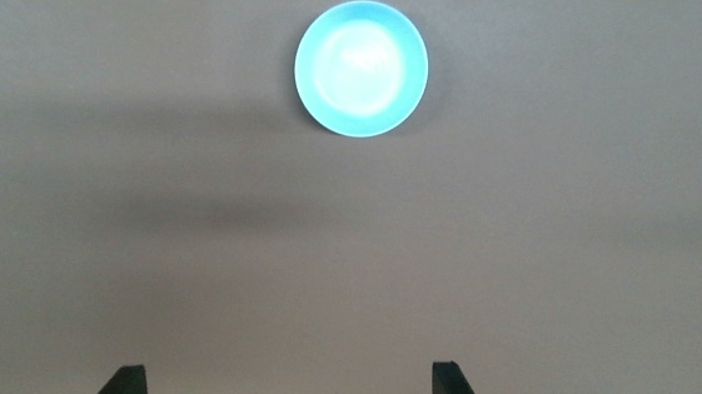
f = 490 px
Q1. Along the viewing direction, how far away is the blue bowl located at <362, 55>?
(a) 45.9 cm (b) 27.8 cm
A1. a

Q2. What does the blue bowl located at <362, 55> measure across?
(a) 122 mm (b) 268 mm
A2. a

